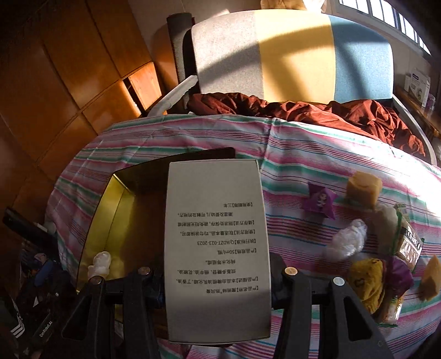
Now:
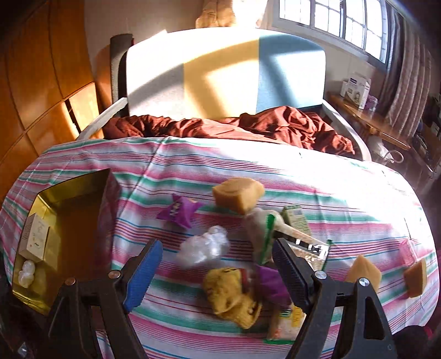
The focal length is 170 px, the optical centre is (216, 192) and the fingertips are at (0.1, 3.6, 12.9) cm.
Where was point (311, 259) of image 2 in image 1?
[414, 254]
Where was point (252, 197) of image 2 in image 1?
[378, 193]
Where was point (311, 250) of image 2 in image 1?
[416, 246]
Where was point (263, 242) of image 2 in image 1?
[392, 237]
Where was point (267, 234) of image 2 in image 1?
[397, 229]
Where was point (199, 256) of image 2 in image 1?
[351, 249]
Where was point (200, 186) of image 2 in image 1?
[327, 176]
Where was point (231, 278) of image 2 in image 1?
[378, 269]
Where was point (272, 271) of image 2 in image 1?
[401, 262]
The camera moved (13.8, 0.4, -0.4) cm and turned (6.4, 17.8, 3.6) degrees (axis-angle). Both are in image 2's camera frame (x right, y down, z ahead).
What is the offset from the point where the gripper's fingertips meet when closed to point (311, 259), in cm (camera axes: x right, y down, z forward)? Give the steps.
Same point in image 1: (414, 254)
Lens distortion: too large to triangulate
Depth by eye ≈ 17.7 cm
Right of the camera ≈ 11.8 cm
Down from the camera ≈ 8.4 cm
From the fingertips = (right, down, depth) - fingertips = (11.8, 8.4, 17.7) - (0.1, 3.6, 12.9) = (11.7, 4.8, 4.8) cm
Between the fingers? no
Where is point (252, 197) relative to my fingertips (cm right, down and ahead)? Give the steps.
Same point in image 1: (378, 193)
Lens distortion: too large to triangulate
Depth by eye ≈ 25.0 cm
Right of the camera = (x - centre x) × depth / focal length = (252 - 216) × 25.0 / 170 = 5.3 cm
Down from the camera = (y - centre y) × depth / focal length = (197 - 192) × 25.0 / 170 = 0.7 cm
From the fingertips = (right, down, depth) - fingertips = (5.3, 0.7, 25.0) - (0.1, 3.6, 12.9) = (5.2, -2.9, 12.1) cm
Between the fingers? no
